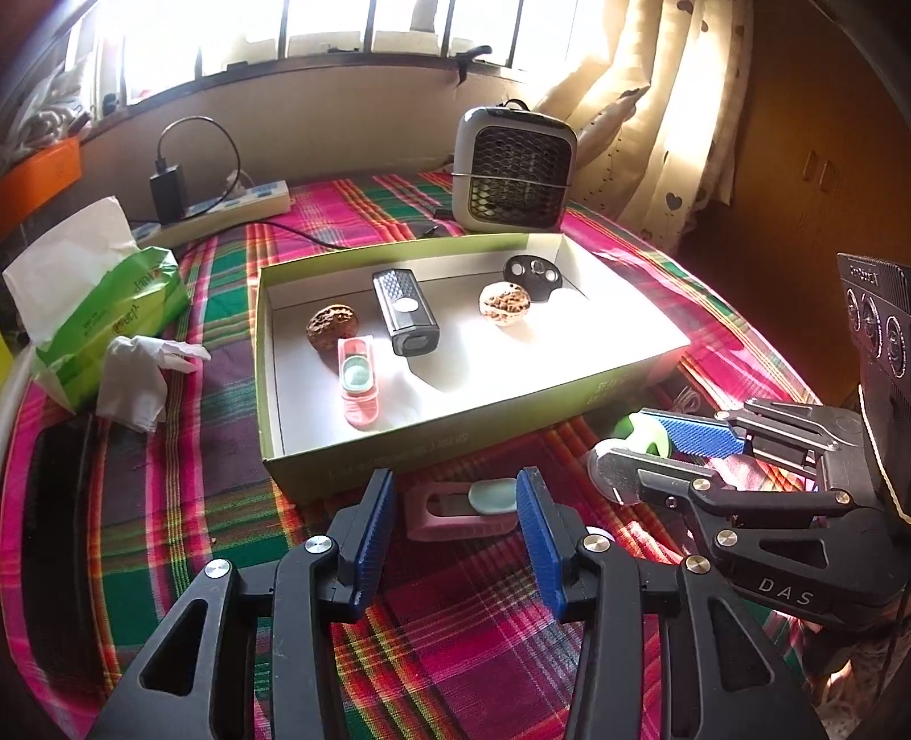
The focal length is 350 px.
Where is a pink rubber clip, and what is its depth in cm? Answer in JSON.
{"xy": [356, 353], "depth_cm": 16.9}
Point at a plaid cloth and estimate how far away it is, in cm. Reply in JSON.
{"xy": [456, 651], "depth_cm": 10.2}
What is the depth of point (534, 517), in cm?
9.1
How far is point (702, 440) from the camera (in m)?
0.13
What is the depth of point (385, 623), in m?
0.11
